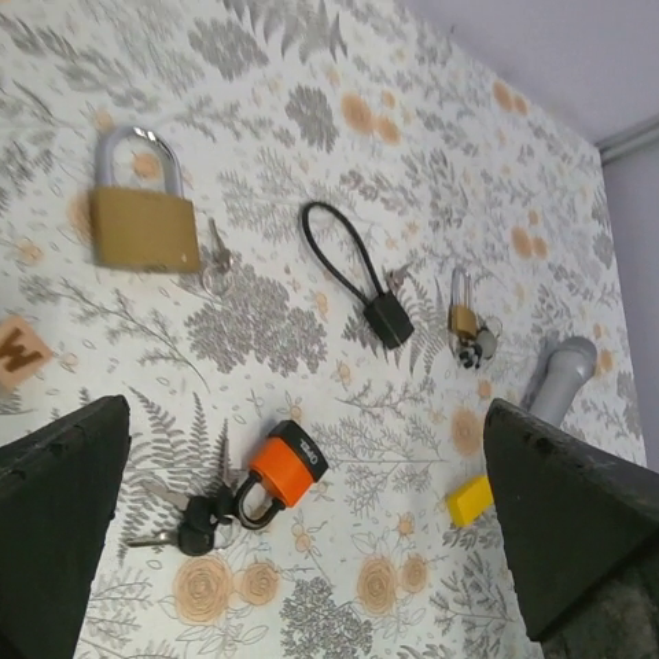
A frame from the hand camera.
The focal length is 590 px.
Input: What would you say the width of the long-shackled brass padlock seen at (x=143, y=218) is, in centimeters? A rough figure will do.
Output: Approximately 6 centimeters.
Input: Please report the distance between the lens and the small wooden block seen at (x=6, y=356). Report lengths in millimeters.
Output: Approximately 293 millimeters.
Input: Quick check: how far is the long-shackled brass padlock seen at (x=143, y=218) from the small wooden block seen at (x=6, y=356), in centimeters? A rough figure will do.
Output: Approximately 12 centimeters.
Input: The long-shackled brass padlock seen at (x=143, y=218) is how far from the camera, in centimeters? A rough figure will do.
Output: Approximately 37 centimeters.
